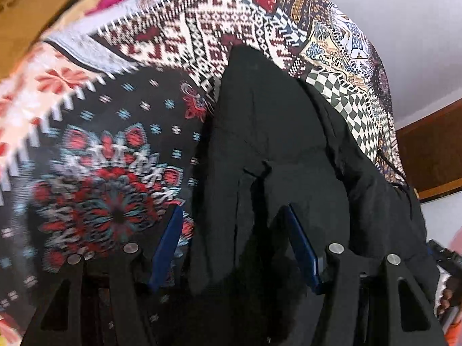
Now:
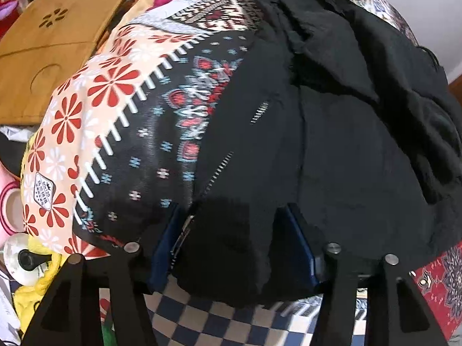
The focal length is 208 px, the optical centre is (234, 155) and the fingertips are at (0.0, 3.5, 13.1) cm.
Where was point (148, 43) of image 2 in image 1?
[30, 90]
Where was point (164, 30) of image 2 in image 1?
[72, 57]
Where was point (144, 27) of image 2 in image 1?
[52, 50]
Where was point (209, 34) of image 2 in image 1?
[117, 73]
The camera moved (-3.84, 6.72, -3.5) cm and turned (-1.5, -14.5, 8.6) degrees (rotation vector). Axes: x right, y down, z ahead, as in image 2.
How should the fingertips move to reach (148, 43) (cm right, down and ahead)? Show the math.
Same point in image 1: (30, 90)
Lens distortion: too large to triangulate
Depth ~ 14.0 cm
Right of the camera ~ -7.0 cm
Down from the camera ~ -9.1 cm
From the fingertips = (right, down, depth) - fingertips = (-7.0, -9.1, 14.0) - (0.0, 3.5, 13.1) = (-7.0, -12.6, 0.9) cm
Between the fingers? no
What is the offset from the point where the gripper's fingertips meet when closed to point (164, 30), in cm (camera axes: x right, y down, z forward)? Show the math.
Same point in image 1: (72, 57)
Lens distortion: too large to triangulate
Depth ~ 18.4 cm
Right of the camera ~ -7.6 cm
Down from the camera ~ -13.5 cm
From the fingertips = (right, down, depth) - fingertips = (-7.6, -13.5, 18.4) - (0.0, 3.5, 13.1) = (-7.6, -17.0, 5.3) cm
Between the fingers? no
